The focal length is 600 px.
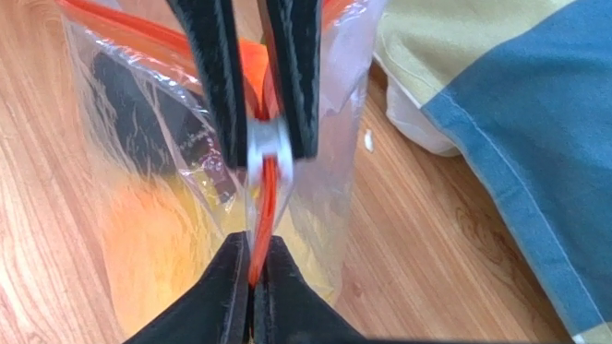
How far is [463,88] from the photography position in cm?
36.3

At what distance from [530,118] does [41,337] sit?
30.2 cm

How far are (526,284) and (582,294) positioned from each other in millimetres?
71

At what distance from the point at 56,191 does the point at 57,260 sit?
4.5 centimetres

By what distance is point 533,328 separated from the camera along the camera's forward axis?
0.406 metres

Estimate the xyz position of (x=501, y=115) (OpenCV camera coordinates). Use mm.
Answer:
(112, -32, 355)

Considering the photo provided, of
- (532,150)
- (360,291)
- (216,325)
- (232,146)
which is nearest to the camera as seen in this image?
(216,325)

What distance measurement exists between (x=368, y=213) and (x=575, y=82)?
15.1 cm

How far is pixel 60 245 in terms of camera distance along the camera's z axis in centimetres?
35.0

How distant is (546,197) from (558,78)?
0.068 m

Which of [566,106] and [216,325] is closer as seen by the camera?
[216,325]

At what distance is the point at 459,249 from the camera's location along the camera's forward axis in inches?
16.38

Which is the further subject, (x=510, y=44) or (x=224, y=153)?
(x=510, y=44)

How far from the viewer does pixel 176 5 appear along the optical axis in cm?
9.7

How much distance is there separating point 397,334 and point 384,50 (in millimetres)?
180

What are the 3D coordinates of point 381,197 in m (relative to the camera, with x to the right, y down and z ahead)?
(0.051, 0.018, 0.417)

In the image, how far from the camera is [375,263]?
15.64 inches

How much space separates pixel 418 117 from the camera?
0.396m

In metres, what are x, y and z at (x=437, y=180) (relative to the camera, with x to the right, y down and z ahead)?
(0.092, 0.006, 0.434)

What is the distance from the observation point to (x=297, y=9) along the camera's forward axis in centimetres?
10.1

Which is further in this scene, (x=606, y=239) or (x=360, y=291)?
(x=360, y=291)

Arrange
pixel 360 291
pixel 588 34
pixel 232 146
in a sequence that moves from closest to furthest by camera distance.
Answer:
pixel 232 146
pixel 588 34
pixel 360 291

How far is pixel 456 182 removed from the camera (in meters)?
0.437
